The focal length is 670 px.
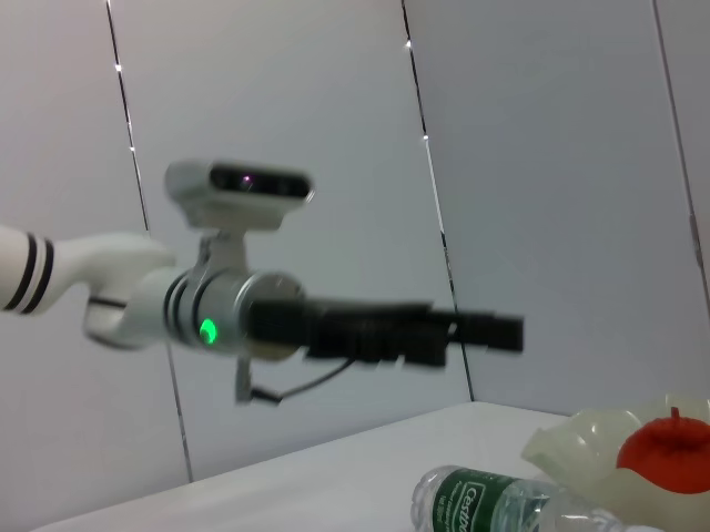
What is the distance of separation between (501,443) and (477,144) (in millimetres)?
382

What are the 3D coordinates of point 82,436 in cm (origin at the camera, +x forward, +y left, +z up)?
(79.5, 32.8, -19.8)

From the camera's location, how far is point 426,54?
952 millimetres

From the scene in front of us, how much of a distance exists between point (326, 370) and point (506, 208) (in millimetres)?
321

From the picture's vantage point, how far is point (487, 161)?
86.9 centimetres

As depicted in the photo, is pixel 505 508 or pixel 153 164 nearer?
pixel 505 508

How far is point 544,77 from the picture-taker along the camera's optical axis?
75.9cm

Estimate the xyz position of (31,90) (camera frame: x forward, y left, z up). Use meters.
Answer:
(0.797, 0.389, 0.209)

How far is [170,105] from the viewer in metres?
0.856

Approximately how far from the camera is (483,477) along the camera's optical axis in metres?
0.456

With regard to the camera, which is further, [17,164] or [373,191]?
[373,191]

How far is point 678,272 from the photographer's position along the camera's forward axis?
645 mm

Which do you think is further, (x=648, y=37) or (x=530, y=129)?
(x=530, y=129)

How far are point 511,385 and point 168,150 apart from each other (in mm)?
543

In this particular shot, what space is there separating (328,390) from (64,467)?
330mm

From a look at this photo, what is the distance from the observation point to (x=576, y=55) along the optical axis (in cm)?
71.3

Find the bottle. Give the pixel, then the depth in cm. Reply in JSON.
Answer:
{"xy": [499, 504], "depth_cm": 42.2}

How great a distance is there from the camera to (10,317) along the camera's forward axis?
0.774 m
